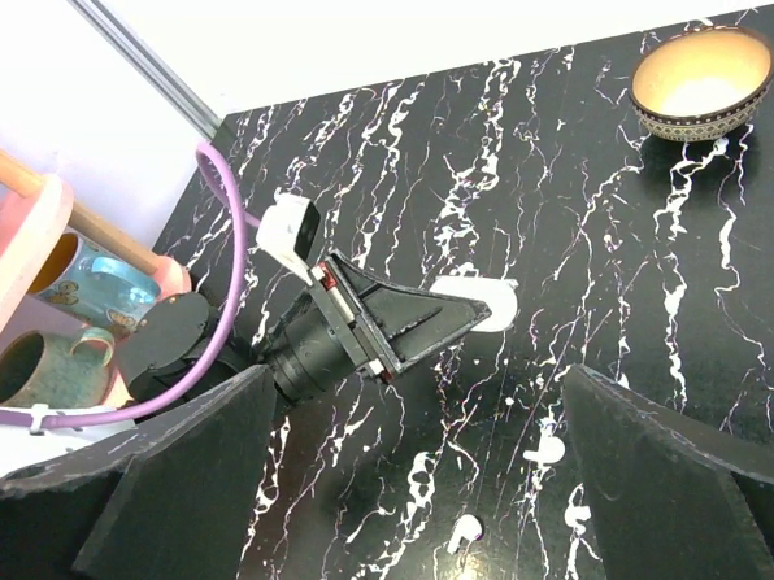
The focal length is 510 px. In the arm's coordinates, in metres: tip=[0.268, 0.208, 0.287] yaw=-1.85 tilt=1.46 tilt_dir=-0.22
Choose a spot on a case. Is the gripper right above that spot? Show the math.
Case: at (488, 304)
Going straight down, the gripper lands at: (587, 531)
Gap right in the picture ≈ -0.037 m
Gap up in the picture ≈ 0.160 m
Picture right, in the arm's axes = (cos(yaw), sin(yaw)) = (cos(-1.85), sin(-1.85)) = (-0.276, -0.961)
Picture up, in the arm's axes = (-sin(yaw), cos(yaw)) = (0.961, -0.276)
Move = gap right × picture right + gap up × picture up = -0.037 × (-0.276, -0.961) + 0.160 × (0.961, -0.276) = (0.164, -0.009) m
New position = tip + move = (0.268, 0.208) + (0.164, -0.009) = (0.432, 0.199) m
Length of the move = √(0.164² + (-0.009)²) = 0.164 m
Lined up (within 0.02 m)? 0.164 ≥ 0.02, so no
